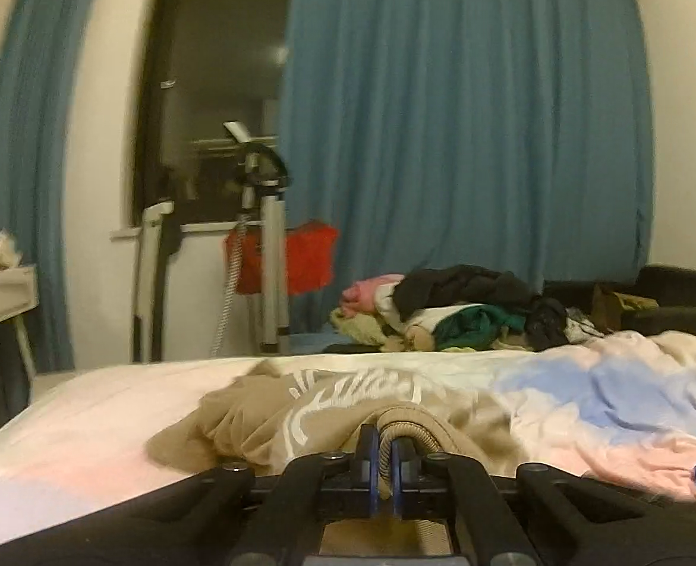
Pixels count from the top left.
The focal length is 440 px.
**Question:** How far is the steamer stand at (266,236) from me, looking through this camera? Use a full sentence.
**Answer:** The steamer stand at (266,236) is at a depth of 1.08 m.

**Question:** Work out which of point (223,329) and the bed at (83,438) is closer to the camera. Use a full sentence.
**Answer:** Of point (223,329) and the bed at (83,438), nearest the camera position is the bed at (83,438).

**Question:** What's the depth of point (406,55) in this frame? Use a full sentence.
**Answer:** In this image, the depth of point (406,55) is roughly 1.56 m.

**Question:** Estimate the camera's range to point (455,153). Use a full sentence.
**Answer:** The distance from the camera to point (455,153) is 1.63 m.

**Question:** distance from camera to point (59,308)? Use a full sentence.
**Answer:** The distance between the lens and point (59,308) is 1.55 m.

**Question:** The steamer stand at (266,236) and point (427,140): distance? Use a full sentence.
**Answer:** The segment joining the steamer stand at (266,236) and point (427,140) has a length of 0.85 m.

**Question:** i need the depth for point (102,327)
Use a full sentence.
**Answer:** Point (102,327) lies at roughly 1.64 m from the camera.

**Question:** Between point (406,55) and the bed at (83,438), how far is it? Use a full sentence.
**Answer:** The bed at (83,438) and point (406,55) sit about 1.66 m from each other.

